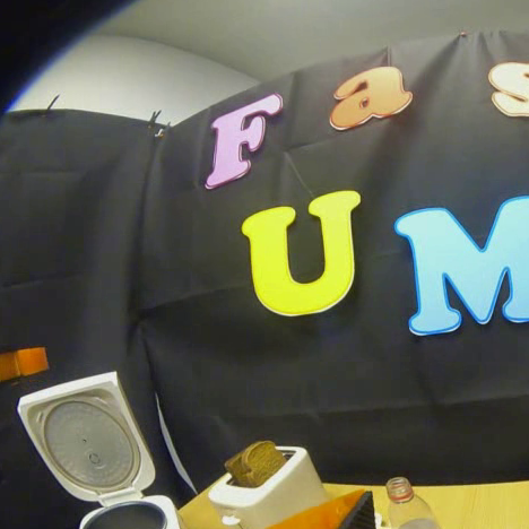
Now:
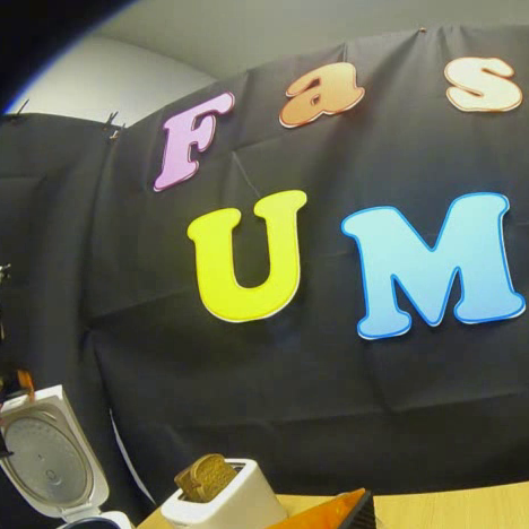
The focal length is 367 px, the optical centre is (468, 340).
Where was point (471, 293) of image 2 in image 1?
[519, 293]
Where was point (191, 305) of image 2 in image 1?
[245, 299]
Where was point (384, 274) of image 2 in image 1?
[436, 272]
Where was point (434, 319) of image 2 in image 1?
[483, 317]
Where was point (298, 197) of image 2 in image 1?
[352, 197]
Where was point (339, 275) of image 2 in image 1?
[392, 273]
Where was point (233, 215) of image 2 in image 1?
[288, 213]
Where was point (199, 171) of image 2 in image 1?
[251, 170]
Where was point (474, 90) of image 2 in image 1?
[518, 96]
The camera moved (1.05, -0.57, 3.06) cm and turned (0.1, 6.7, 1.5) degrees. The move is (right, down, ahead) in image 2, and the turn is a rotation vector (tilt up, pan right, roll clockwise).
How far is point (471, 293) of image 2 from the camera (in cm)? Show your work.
Same point in image 1: (519, 293)
Lens distortion: too large to triangulate
Depth by eye ≈ 74.2 cm
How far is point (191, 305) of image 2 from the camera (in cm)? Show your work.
Same point in image 1: (245, 299)
Lens distortion: too large to triangulate
Depth by eye ≈ 70.0 cm
